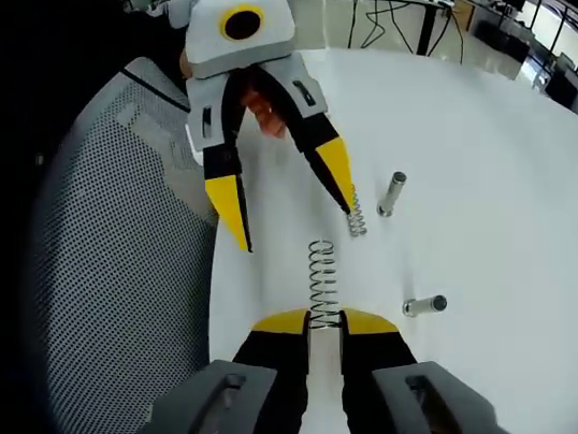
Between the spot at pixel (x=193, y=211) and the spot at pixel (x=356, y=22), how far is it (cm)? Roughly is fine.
98 cm
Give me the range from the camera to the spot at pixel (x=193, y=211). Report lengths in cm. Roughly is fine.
24 cm
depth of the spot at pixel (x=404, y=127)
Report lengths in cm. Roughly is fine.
26 cm
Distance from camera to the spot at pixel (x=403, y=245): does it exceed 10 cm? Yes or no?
yes
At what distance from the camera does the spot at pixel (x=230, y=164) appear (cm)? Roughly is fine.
13 cm
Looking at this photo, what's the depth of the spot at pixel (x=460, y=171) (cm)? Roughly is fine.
22 cm
